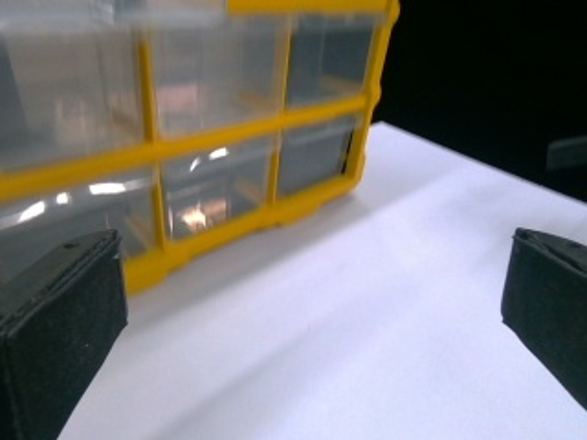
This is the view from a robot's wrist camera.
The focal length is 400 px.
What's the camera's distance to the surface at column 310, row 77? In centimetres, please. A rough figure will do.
36 cm.

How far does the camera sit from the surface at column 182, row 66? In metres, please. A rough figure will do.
0.27 m.

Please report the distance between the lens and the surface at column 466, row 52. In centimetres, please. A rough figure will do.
97 cm.

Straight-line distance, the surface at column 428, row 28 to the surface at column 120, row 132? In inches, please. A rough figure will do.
39 in.

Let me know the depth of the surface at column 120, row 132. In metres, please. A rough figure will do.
0.26 m.

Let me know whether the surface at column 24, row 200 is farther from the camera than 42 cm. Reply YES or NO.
NO.

